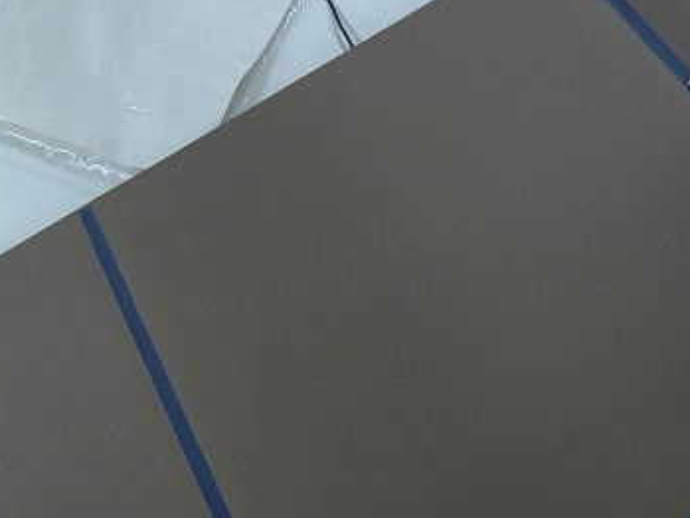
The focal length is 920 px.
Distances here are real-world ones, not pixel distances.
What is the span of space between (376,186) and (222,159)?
119 mm

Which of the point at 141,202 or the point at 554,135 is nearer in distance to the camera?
the point at 554,135

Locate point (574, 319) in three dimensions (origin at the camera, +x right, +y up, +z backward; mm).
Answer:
(141, -37, -556)

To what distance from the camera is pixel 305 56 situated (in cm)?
81.9

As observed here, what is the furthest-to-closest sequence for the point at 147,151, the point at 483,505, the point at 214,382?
the point at 147,151 > the point at 214,382 > the point at 483,505

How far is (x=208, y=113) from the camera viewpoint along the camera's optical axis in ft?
2.653

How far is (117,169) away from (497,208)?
0.364 m

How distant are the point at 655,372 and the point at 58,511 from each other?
378 millimetres

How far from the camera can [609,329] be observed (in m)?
0.548

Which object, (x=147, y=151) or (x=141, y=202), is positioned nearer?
(x=141, y=202)

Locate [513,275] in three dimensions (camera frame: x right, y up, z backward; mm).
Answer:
(107, -11, -578)

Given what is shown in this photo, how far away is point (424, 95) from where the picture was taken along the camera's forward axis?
648 millimetres

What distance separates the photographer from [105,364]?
62.6 cm

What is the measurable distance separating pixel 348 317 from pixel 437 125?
0.150 metres

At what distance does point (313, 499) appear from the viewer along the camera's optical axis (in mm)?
554

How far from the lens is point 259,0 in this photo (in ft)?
2.792

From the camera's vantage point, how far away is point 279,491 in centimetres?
56.2

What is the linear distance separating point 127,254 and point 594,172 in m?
0.325

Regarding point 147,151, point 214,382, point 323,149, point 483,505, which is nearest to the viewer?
point 483,505

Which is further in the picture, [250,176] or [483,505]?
[250,176]

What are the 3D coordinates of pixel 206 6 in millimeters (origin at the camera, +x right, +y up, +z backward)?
(-127, 233, -861)

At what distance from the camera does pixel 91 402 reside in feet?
2.026

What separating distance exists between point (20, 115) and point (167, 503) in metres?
0.438
